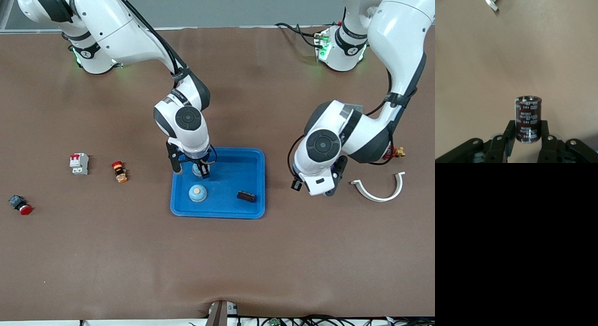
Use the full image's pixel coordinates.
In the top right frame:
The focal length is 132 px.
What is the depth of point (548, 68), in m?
0.262
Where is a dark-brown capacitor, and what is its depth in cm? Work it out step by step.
Location: (528, 117)
Opposite edges: (528, 95), (528, 143)
Apparent size = 143 − 95 = 48 px
Real size ≈ 5.1 cm
Depth = focal length × real size / apparent size = 132 × 5.1 / 48 = 14.0 cm
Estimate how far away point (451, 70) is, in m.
0.306
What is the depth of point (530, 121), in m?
0.135
